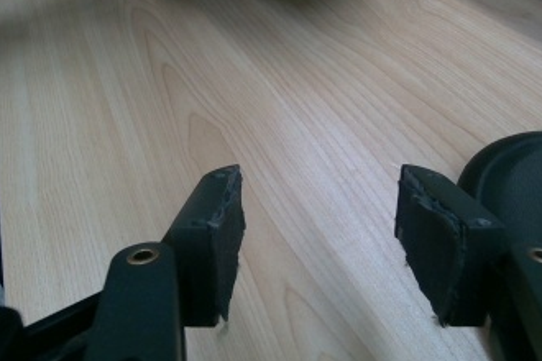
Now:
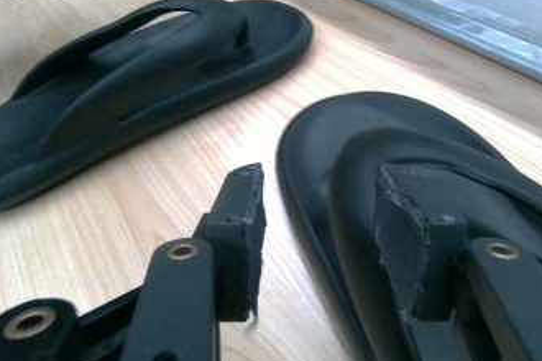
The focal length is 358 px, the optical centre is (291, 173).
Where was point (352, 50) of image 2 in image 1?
[530, 59]
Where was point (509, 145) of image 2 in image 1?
out of view
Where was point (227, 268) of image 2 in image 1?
on the gripper
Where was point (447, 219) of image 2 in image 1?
on the gripper
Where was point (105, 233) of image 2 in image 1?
hidden
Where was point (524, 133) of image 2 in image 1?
out of view
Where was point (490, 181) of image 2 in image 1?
out of view
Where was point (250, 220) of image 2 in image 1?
on the gripper
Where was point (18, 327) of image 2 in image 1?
on the gripper
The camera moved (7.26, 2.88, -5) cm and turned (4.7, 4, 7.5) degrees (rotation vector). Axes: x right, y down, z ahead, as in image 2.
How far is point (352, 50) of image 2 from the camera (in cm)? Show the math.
In image 1: (530, 59)
Lens distortion: small
With the camera's turn undone = (530, 59) rotated by (-4.7, -4, -7.5) degrees = (476, 68)
Parallax in x = 476 - 352 = 124 px
Pixels from centre = 476 - 291 = 185 px
Depth = (focal length * move right - pixels from centre * move ahead) / parallax = (358 * 7.26 - 185 * (-5)) / 124 = (2599.08 - (-925)) / 124 = 3524.08 / 124 = 28.4 cm
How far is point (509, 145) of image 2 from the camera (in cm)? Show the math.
In image 1: out of view, so can't triangulate
Estimated depth: about 20.7 cm
